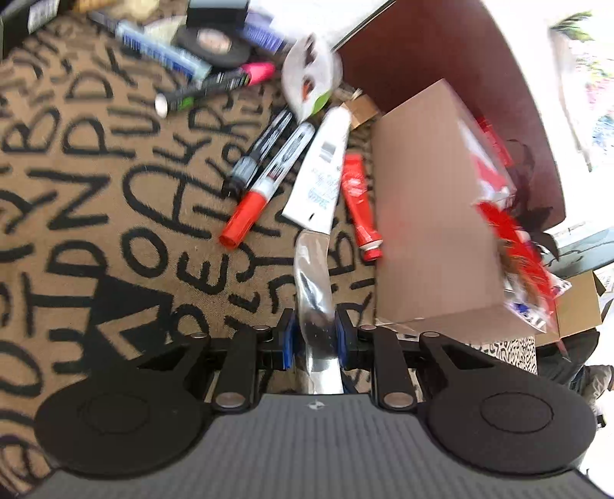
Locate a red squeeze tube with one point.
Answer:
[361, 204]

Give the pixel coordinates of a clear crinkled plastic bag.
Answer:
(313, 269)

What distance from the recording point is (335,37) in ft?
0.876

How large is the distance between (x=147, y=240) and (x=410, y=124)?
0.888 ft

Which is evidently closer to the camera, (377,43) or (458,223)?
(458,223)

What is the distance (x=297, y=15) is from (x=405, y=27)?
0.397 feet

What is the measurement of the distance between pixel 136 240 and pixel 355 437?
0.400 ft

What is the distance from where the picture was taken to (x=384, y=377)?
6.8cm

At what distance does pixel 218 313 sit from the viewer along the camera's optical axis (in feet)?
0.450

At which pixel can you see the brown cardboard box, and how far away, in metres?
(430, 215), 0.229 metres

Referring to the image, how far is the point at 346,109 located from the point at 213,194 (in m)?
0.177

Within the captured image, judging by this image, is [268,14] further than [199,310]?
Yes

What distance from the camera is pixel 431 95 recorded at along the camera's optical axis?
26.2cm

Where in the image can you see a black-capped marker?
[257,154]

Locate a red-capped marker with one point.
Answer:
(265,188)

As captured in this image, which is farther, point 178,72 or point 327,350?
point 178,72

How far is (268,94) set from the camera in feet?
0.682

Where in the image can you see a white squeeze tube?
[321, 173]

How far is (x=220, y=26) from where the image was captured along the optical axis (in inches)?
6.11

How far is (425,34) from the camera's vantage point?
0.245m

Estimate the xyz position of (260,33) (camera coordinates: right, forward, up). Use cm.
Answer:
(-4.4, 17.6, 17.0)

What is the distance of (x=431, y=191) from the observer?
0.768 feet

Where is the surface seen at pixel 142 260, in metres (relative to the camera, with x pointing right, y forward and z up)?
(-0.081, 0.116, -0.006)
